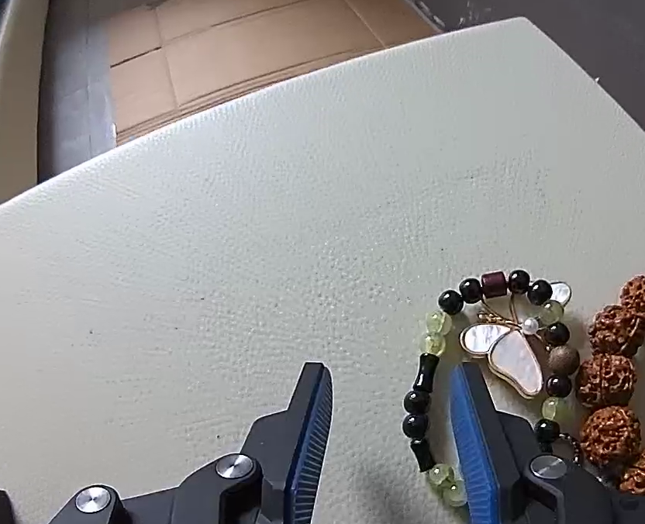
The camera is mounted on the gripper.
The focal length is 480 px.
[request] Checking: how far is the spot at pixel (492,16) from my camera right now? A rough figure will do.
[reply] Roughly 28 in.
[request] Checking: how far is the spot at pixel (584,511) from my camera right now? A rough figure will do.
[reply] Roughly 2 in.
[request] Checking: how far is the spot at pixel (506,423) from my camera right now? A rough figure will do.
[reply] Roughly 3 in.
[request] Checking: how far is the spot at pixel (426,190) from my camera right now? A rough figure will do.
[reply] Roughly 7 in.
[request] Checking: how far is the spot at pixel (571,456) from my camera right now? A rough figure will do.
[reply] Roughly 5 in.
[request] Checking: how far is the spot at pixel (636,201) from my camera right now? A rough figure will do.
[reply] Roughly 6 in.
